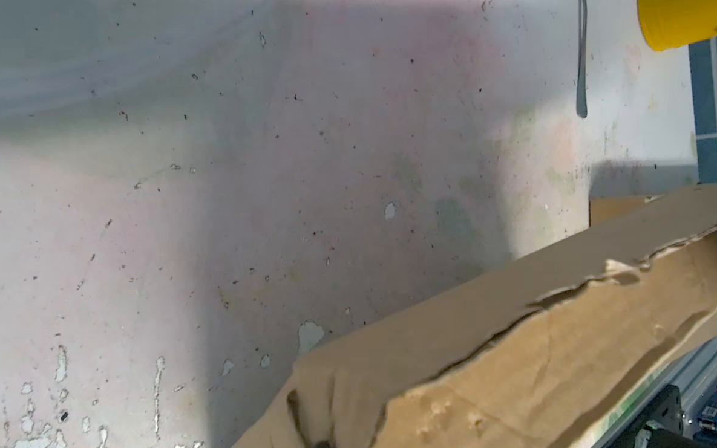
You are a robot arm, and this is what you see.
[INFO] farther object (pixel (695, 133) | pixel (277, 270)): Pixel (695, 133).
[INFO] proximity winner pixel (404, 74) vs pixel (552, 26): Pixel (404, 74).
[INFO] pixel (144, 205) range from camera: 8.2 inches.
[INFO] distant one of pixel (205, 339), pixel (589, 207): Pixel (589, 207).
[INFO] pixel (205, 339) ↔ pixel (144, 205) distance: 3.1 inches.
